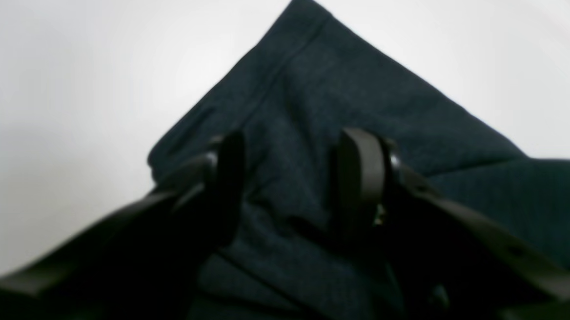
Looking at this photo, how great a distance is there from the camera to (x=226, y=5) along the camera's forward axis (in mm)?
168

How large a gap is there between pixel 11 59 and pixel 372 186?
224mm

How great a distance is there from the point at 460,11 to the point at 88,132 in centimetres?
22.3

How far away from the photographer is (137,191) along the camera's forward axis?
0.427 feet

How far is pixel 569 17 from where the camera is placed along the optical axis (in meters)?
0.148

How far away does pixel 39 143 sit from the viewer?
142 mm

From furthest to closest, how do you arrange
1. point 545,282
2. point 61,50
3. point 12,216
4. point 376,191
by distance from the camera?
point 61,50 → point 12,216 → point 376,191 → point 545,282

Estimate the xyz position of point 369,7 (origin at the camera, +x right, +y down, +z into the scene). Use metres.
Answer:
(0.053, -0.095, 0.164)

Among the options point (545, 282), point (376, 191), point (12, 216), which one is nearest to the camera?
point (545, 282)

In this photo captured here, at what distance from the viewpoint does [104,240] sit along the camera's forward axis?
5.7cm

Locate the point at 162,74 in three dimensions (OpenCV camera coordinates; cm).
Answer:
(-6.9, -4.8, 15.3)

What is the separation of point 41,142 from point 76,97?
3.0cm

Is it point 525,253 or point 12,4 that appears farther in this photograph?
point 12,4

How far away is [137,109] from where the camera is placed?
0.479ft

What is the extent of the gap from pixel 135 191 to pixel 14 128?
0.272ft

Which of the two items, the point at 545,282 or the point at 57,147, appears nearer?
the point at 545,282

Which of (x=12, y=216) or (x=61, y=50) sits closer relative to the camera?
(x=12, y=216)

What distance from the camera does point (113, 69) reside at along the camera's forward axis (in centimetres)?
15.7

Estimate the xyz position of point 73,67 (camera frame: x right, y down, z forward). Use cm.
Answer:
(-12.4, -5.4, 15.9)

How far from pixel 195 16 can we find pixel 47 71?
0.093 meters

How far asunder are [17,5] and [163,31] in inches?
4.48

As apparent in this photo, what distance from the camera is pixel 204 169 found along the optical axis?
8.9 cm

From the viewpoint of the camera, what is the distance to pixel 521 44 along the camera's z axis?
0.145 metres
